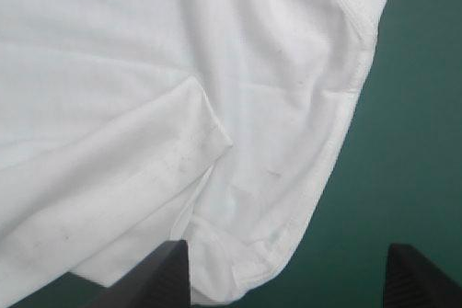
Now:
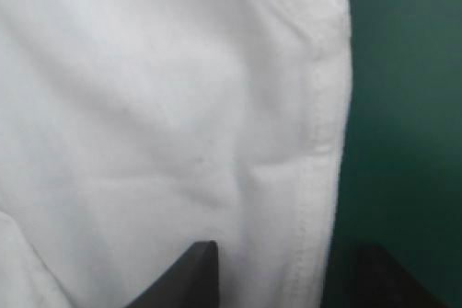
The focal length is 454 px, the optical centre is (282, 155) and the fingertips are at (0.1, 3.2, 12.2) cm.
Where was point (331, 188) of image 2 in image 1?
[352, 108]
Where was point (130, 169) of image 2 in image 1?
[265, 81]
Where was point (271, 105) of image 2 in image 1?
[339, 63]
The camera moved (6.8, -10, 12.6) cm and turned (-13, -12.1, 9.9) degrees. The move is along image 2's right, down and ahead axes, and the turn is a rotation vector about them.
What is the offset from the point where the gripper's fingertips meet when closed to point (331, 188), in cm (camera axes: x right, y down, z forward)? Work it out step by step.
In image 1: (352, 108)
Lens distortion: small
With the camera's turn undone = (352, 108) rotated by (13, 12.1, -9.9) degrees = (442, -28)
Disparity in y = -28 - 188 = -216 px
Pixels from centre = -28 - 155 = -183 px
Depth = (focal length * move down - pixels from centre * move ahead) / disparity = (454 * (-10) - (-183) * 12.6) / (-216) = (-4540 - (-2305.8)) / (-216) = -2234.2 / (-216) = 10.3 cm
Right of the camera = (x - centre x) * depth / focal length = (331 - 282) * 10.3 / 454 = 1.1 cm
Down from the camera = (y - centre y) * depth / focal length = (188 - 155) * 10.3 / 454 = 0.7 cm
Offset = (right, down, depth) - fingertips = (1.1, 0.7, 10.3) - (0.1, 3.2, 12.2) = (1.0, -2.5, -1.9) cm
Between the fingers? no
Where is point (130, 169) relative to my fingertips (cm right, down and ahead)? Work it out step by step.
In image 1: (265, 81)
Lens distortion: small
With the camera's turn undone = (265, 81) rotated by (13, 12.1, -9.9) degrees = (341, -36)
Disparity in x = 341 - 130 = 211 px
Pixels from centre = 341 - 282 = 59 px
Depth = (focal length * move right - pixels from centre * move ahead) / disparity = (454 * 6.8 - 59 * 12.6) / 211 = (3087.2 - 743.4) / 211 = 2343.8 / 211 = 11.1 cm
Right of the camera = (x - centre x) * depth / focal length = (130 - 282) * 11.1 / 454 = -3.7 cm
Down from the camera = (y - centre y) * depth / focal length = (169 - 155) * 11.1 / 454 = 0.3 cm
Offset = (right, down, depth) - fingertips = (-3.7, 0.3, 11.1) - (0.1, 3.2, 12.2) = (-3.8, -2.9, -1.1) cm
Between the fingers? no
